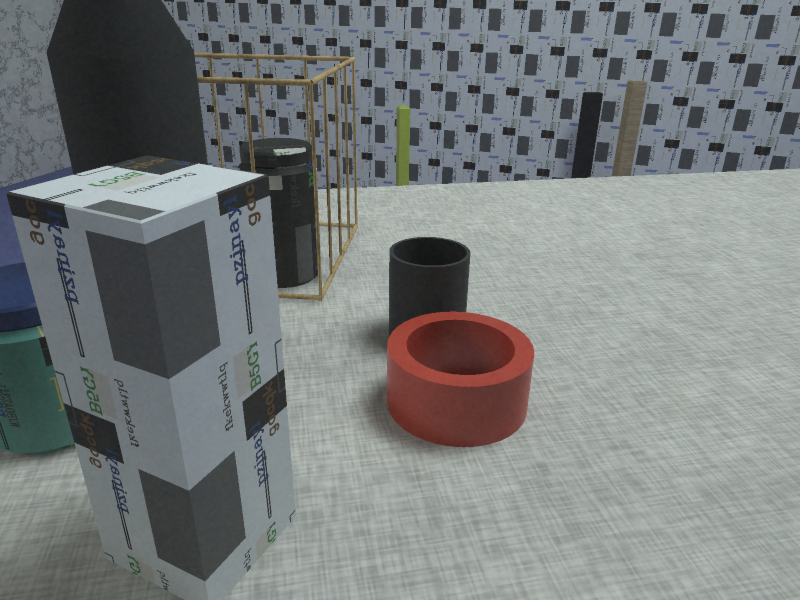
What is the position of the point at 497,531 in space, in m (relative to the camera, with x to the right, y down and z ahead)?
(0.054, 0.129, 0.348)

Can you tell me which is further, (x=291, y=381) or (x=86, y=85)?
(x=291, y=381)

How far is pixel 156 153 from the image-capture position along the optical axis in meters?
0.395

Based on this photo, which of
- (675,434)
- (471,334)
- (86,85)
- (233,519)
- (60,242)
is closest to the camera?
(60,242)

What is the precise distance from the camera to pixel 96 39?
1.191ft

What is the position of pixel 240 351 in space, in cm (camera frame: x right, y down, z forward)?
(-7.1, 2.3, 27.6)

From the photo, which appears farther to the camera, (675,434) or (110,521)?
(675,434)

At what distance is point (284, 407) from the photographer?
319 mm

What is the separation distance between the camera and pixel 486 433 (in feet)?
1.344

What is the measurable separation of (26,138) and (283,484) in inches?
176.57

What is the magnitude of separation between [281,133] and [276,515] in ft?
12.555

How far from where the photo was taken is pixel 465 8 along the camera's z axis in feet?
10.763

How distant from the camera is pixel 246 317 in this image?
0.274 metres

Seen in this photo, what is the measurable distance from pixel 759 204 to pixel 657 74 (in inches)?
100.72

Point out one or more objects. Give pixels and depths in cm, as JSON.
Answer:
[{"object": "mug", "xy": [425, 281], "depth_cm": 49.0}, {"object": "jar", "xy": [288, 204], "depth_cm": 58.6}]

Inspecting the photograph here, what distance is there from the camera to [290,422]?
0.433 metres

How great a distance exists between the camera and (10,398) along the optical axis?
1.224 ft

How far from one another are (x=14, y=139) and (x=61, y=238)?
4446 mm
